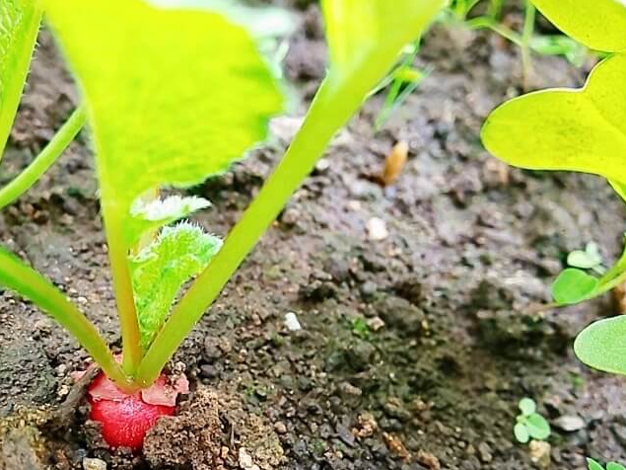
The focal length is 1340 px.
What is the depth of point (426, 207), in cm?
39.1
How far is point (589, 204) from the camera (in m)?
0.402
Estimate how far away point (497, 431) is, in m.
0.330
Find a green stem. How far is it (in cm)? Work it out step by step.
Location: (253, 223)
Endpoints: (138, 383), (345, 90)
Apparent span = √((345 - 138)² + (383 - 90)²) = 359 px
True span ≈ 6.8 cm
Depth = focal length × true span / apparent span = 1340 × 6.8 / 359 = 25.4 cm
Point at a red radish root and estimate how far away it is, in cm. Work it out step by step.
Location: (131, 409)
Endpoints: (92, 419), (187, 389)
Apparent span = √((187 - 92)² + (419 - 389)²) = 100 px
True span ≈ 2.1 cm
Depth = focal length × true span / apparent span = 1340 × 2.1 / 100 = 28.1 cm
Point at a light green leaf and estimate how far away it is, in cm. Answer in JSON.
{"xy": [162, 88], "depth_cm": 22.5}
